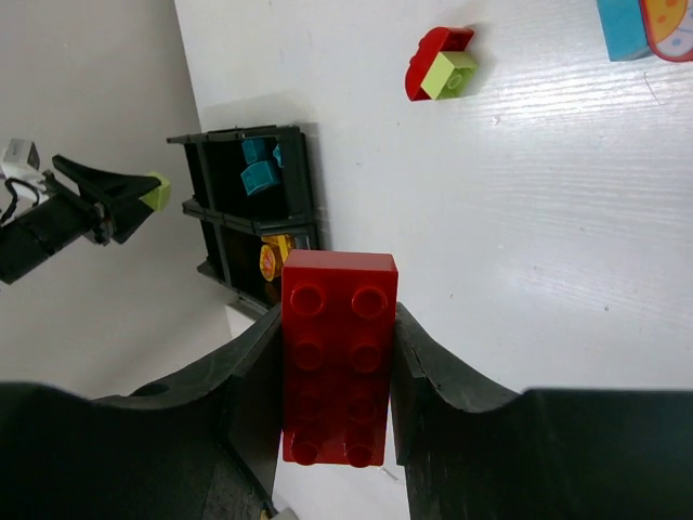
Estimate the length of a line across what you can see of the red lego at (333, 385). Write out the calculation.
Physical size ≈ 6.3 cm
Endpoints: (329, 463), (341, 252)
Size in the image = √((341 - 329)² + (463 - 252)²) = 211 px
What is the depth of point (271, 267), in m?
0.642
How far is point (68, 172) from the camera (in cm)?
51.7
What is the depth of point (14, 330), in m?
0.698
